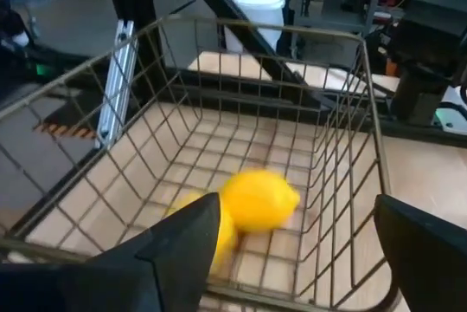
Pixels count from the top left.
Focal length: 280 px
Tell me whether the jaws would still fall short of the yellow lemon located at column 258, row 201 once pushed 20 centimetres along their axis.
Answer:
no
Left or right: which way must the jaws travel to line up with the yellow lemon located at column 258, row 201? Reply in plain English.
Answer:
Compared with the jaws, the yellow lemon located at column 258, row 201 is off to the left.
